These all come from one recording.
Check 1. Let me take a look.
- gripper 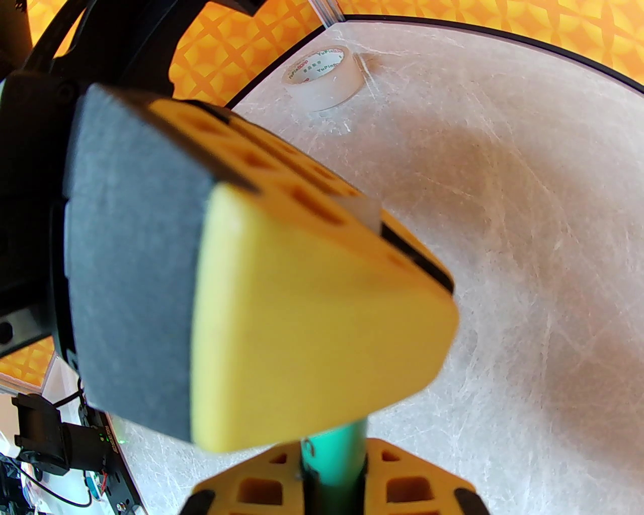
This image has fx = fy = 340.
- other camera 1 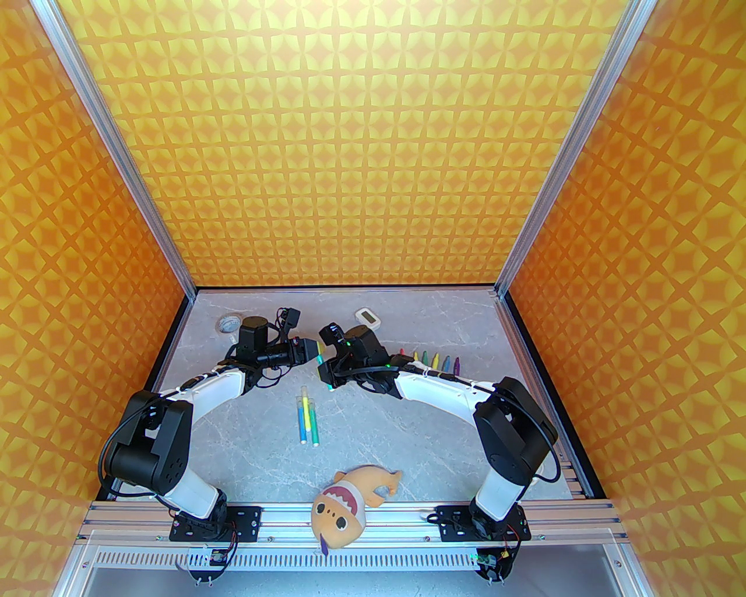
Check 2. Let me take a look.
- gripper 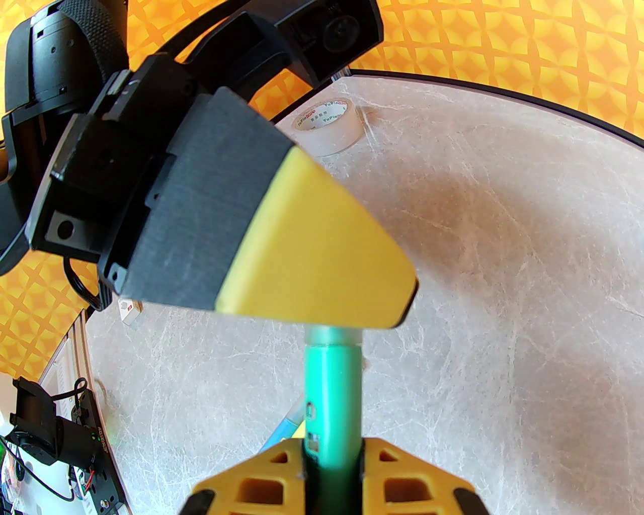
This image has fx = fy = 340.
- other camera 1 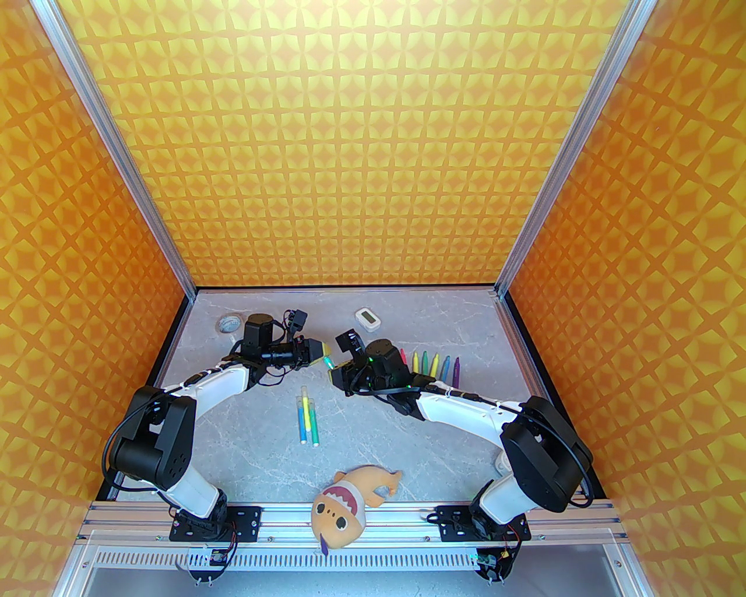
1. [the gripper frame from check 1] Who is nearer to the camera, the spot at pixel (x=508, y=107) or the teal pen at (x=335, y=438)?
the teal pen at (x=335, y=438)
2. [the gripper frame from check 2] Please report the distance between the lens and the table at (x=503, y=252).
about 26.0cm
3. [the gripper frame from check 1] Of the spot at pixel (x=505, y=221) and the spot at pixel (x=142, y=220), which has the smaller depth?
the spot at pixel (x=142, y=220)
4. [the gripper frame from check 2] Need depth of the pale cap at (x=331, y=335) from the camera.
about 7.9cm
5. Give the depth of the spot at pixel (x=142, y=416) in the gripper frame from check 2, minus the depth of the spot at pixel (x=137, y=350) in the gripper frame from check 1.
27.8cm
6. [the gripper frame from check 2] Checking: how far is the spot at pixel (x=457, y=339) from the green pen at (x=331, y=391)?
about 19.1cm
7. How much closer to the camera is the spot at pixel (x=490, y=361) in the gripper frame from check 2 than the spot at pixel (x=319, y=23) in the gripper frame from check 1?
31.1cm
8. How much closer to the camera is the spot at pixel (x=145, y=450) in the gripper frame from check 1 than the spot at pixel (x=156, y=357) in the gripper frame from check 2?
6.9cm
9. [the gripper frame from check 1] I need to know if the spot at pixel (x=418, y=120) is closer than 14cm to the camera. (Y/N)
N
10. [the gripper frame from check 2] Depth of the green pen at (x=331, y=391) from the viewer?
about 7.6cm
